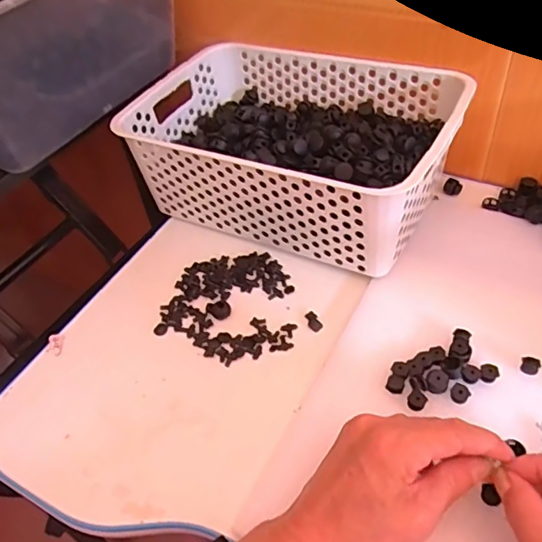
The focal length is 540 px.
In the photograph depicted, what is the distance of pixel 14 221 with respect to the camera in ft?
4.359

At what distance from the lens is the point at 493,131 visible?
555 millimetres

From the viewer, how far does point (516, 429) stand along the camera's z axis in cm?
39.0

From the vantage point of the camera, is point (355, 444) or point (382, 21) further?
point (382, 21)

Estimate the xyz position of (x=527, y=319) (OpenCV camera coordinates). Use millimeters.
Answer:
(217, 41, 461)

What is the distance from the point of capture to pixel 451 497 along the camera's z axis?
12.87 inches

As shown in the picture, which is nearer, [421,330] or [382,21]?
[421,330]

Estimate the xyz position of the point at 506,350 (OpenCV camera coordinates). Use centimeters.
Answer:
(18.9, 6.3, 43.5)

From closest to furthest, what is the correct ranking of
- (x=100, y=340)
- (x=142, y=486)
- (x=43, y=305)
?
1. (x=142, y=486)
2. (x=100, y=340)
3. (x=43, y=305)

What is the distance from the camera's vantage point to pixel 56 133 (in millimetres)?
522

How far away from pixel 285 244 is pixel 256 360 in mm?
125

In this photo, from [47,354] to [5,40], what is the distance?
265 mm

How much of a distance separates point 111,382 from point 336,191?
0.826ft

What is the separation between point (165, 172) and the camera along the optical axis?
540 millimetres

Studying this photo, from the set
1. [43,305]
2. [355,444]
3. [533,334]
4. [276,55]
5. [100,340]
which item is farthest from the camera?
[43,305]

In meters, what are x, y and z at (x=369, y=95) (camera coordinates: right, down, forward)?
(0.106, -0.188, 0.584)

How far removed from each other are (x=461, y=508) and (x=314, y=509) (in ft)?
0.359

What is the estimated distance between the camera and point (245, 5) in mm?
676

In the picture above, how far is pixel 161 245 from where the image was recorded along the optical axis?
575mm

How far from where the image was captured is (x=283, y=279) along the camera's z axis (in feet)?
1.717

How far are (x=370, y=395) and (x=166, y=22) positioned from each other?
0.461 metres

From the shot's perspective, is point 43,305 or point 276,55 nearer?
point 276,55

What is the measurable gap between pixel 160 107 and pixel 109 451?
1.175 feet
